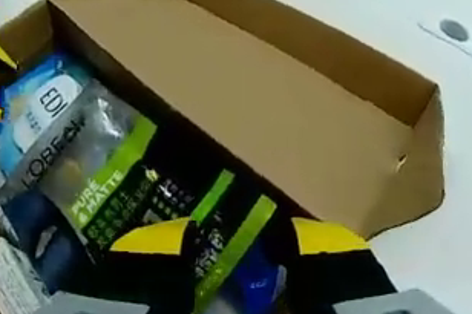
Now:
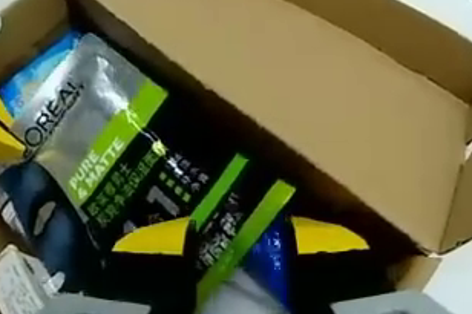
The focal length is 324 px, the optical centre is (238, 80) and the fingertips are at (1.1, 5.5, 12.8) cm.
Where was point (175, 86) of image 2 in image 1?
[147, 107]
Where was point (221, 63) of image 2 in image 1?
[188, 85]
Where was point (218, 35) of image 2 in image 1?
[185, 66]
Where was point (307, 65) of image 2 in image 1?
[261, 93]
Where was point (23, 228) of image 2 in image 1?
[18, 238]
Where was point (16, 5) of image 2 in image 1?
[6, 27]
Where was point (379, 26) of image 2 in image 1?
[332, 59]
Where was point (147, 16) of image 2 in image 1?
[126, 46]
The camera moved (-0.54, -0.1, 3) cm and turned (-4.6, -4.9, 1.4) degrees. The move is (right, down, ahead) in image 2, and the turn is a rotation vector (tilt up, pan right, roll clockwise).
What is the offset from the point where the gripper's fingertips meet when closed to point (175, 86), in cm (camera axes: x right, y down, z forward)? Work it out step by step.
In image 1: (147, 107)
Lens distortion: small
Without the rotation = (147, 107) rotated by (4.6, 4.9, -1.4) degrees = (177, 82)
Shift in y = 82 − 86 = -4 px, too small to triangulate
Depth by eye ≈ 15.1 cm
Right of the camera = (x − centre x) × depth ÷ focal length = (175 − 238) × 15.1 ÷ 324 = -2.9 cm
Down from the camera = (y − centre y) × depth ÷ focal length = (86 − 80) × 15.1 ÷ 324 = 0.3 cm
From the fingertips = (right, down, depth) − fingertips = (-2.9, 0.3, 15.1) − (1.1, 5.5, 12.8) = (-4.0, -5.2, 2.3) cm
Between the fingers? no
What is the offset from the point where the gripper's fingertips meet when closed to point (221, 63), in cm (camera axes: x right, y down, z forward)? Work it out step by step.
In image 1: (188, 85)
Lens distortion: small
Without the rotation = (188, 85) rotated by (4.6, 4.9, -1.4) degrees = (216, 60)
Shift in x = 216 − 221 = -5 px, too small to triangulate
Depth by eye ≈ 14.5 cm
Right of the camera = (x − centre x) × depth ÷ focal length = (221 − 238) × 14.5 ÷ 324 = -0.8 cm
Down from the camera = (y − centre y) × depth ÷ focal length = (63 − 80) × 14.5 ÷ 324 = -0.8 cm
From the fingertips = (right, down, depth) − fingertips = (-0.8, -0.8, 14.5) − (1.1, 5.5, 12.8) = (-1.9, -6.3, 1.7) cm
Between the fingers? no
